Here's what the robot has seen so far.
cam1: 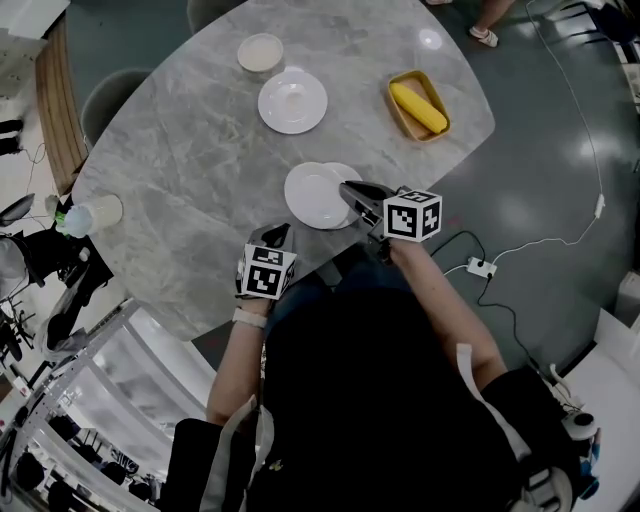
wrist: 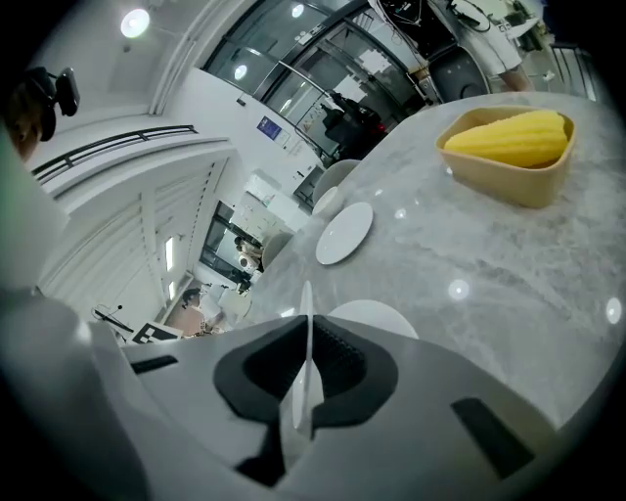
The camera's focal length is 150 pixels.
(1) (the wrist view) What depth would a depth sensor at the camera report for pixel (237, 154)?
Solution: Roughly 106.4 in.
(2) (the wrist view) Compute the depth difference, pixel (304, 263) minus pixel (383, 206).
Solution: Roughly 5.6 in.
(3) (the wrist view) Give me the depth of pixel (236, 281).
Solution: Roughly 189.2 in.
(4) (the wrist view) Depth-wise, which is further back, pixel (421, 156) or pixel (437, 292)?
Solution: Pixel (421, 156).
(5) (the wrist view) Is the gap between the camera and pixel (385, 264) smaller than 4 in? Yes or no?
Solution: No.
